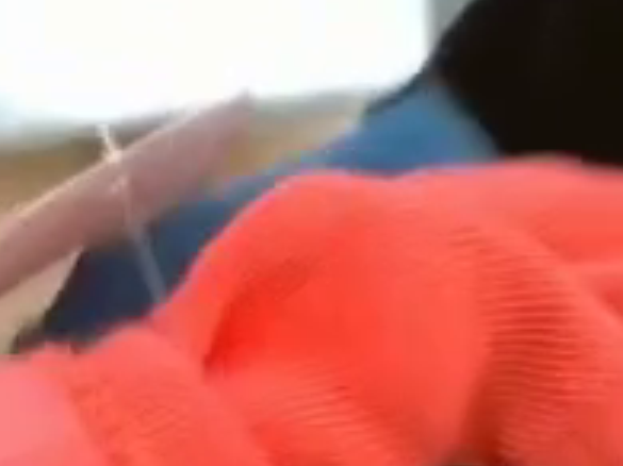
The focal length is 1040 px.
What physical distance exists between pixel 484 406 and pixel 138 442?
3.0 centimetres

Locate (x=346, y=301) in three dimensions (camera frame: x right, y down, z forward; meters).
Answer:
(0.003, 0.006, 0.094)

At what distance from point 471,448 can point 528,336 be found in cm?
1.2

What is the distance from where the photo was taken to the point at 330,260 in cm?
9.6

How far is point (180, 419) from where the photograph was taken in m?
0.086

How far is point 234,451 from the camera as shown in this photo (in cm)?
8.6

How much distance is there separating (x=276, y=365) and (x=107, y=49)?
9.3 cm

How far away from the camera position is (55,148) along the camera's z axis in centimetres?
17.8

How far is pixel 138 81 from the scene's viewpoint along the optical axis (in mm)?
171

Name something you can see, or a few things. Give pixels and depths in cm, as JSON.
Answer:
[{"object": "orange-red garment", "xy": [292, 410], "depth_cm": 8.9}]

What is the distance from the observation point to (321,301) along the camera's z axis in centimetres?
9.5

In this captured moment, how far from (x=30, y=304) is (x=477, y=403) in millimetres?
84

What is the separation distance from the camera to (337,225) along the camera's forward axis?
97 mm

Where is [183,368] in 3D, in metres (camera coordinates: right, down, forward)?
(-0.010, 0.012, 0.090)

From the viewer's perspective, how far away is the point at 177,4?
0.597ft
